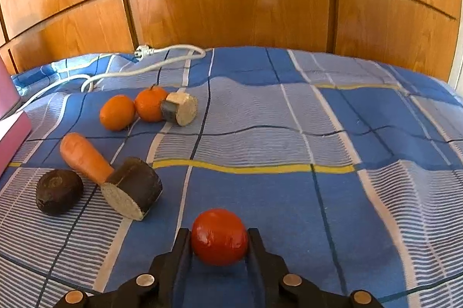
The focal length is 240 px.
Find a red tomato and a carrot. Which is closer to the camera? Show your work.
Red tomato: at (220, 237), depth ≈ 10.4 cm
Carrot: at (84, 159), depth ≈ 16.7 cm
Comparison: 10.4 < 16.7
Closer: red tomato
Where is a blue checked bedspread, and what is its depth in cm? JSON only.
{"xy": [339, 149], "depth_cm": 18.2}
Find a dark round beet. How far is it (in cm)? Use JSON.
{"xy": [60, 192], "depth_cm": 14.7}
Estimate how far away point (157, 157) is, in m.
0.195
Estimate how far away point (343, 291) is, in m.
0.095
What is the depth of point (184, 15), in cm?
36.7
